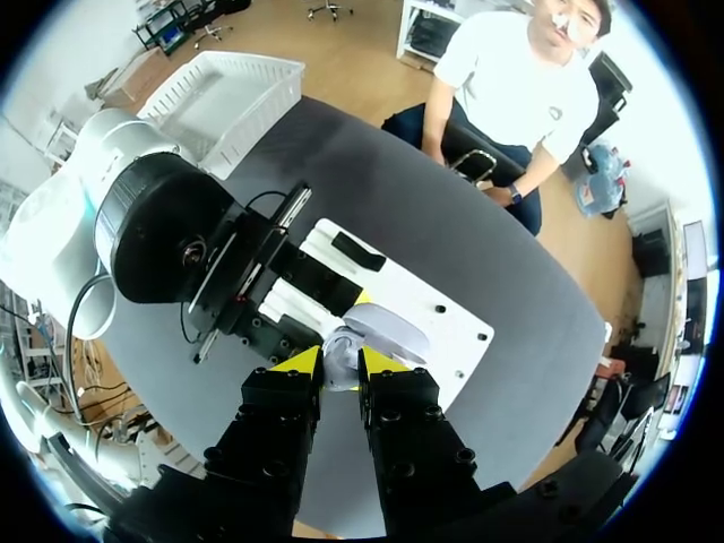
> depth of pixel <355, 453>
271 millimetres
> Looking at this photo, what's the depth of the earbud case at <360, 341>?
111 millimetres
> What is the Euclidean distance between pixel <335, 155> and the earbud case at <360, 341>?
309 millimetres
> At what distance from the camera does pixel <294, 351> appear?
129 millimetres
> How much farther into the scene does pixel <335, 155> lie than pixel <334, 440>?
67 millimetres
> How far is pixel <174, 243> from where the picture was taken?
81 millimetres
> camera to pixel <247, 96> distance pls
371 millimetres
